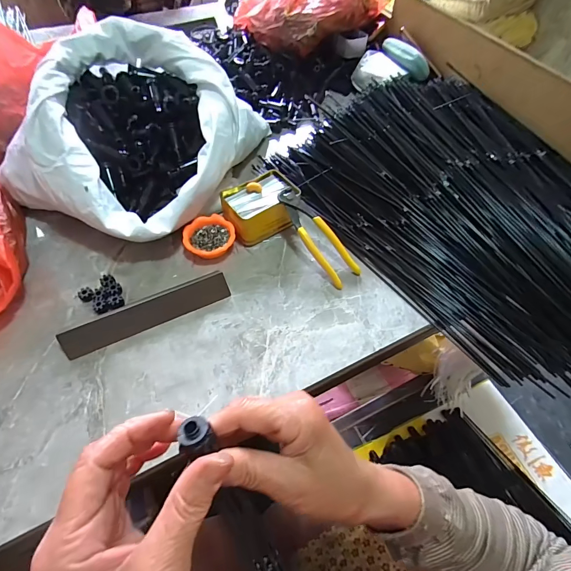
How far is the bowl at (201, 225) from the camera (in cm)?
52.7
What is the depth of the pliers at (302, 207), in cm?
50.8
